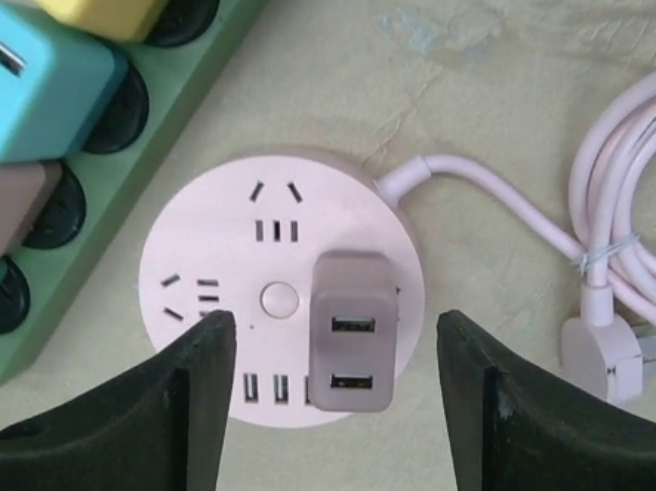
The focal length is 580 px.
From the round pink socket hub @ x=230, y=255, which vertical direction in the image leads to the mauve USB plug @ x=350, y=330? Say up or down. down
The mauve USB plug @ x=350, y=330 is where the round pink socket hub @ x=230, y=255 has to end up. Which way does it move, left or right? right
